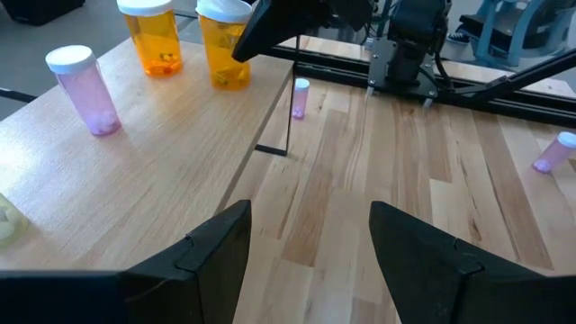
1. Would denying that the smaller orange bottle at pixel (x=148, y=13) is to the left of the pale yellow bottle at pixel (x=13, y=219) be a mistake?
no
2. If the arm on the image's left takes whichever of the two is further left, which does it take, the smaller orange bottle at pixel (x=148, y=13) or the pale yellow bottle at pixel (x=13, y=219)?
the pale yellow bottle
